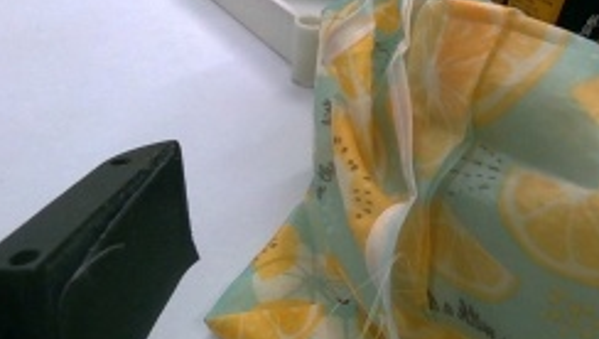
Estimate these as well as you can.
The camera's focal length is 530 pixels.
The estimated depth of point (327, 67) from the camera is 163 mm.
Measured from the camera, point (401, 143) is 132 mm away.
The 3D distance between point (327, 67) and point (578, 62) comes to 76 mm.
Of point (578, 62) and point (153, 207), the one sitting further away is point (578, 62).
